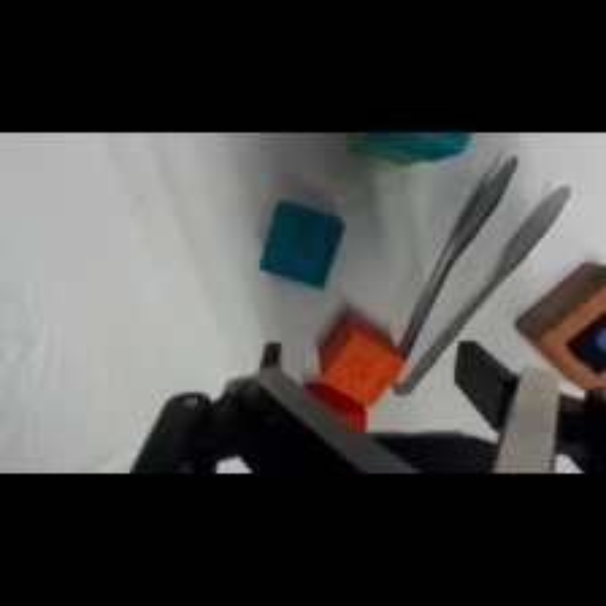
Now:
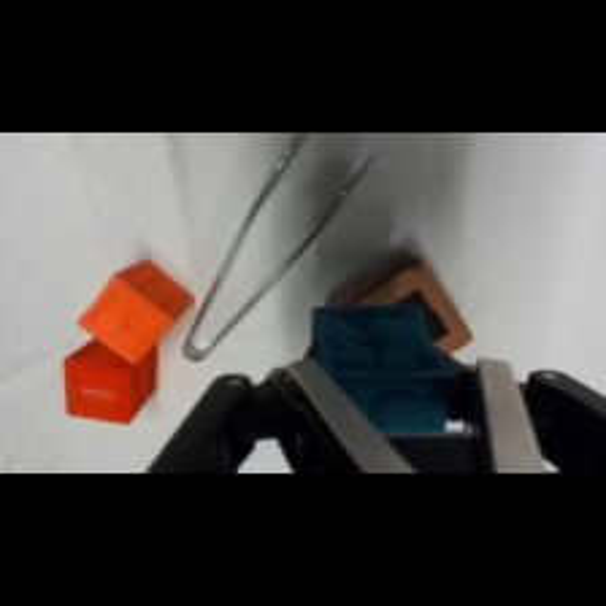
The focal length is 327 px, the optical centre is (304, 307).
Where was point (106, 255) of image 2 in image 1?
[314, 315]
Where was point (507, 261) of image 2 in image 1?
out of view
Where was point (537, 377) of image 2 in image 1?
on the gripper
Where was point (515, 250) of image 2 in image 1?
out of view
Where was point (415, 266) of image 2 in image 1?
out of view
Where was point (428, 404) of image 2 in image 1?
out of view
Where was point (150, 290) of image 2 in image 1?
[375, 340]
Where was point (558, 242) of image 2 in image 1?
out of view
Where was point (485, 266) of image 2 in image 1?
out of view
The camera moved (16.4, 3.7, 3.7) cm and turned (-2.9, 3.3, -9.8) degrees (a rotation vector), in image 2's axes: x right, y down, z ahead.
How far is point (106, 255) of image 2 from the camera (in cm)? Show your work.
Match in image 1: (314, 315)
Lens distortion: small
Corrected for the turn = (314, 315) rotated by (2.9, -3.3, 9.8) degrees = (295, 298)
Disparity in x = 295 - 106 = 189 px
Pixels from centre = 295 - 304 = -9 px
Depth = (focal length · move right - pixels from centre · move ahead) / disparity = (327 · 16.4 - (-9) · 3.7) / 189 = (5362.8 - (-33.3)) / 189 = 5396.1 / 189 = 28.6 cm
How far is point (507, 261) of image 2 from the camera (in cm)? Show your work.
Match in image 1: out of view, so can't triangulate
Depth by eye ≈ 27.9 cm
